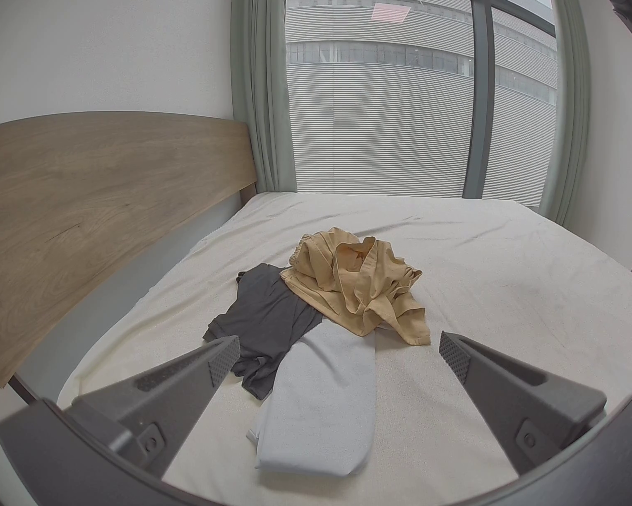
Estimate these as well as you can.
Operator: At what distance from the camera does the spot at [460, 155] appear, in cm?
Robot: 131.0 centimetres
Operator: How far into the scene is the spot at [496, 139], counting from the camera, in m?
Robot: 1.130 metres
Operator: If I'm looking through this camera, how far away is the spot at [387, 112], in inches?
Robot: 48.3 inches
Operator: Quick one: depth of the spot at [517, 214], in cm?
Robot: 98.2 centimetres
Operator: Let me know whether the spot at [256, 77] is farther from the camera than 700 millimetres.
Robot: yes
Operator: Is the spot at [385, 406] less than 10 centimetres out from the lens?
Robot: no
